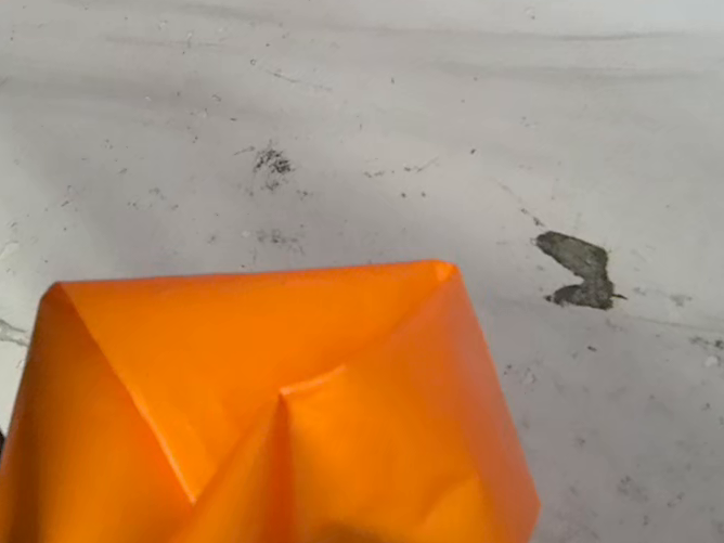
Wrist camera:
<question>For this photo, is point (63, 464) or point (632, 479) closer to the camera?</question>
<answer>point (63, 464)</answer>
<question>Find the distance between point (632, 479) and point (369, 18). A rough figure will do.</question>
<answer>21 centimetres</answer>
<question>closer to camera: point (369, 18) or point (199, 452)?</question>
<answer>point (199, 452)</answer>
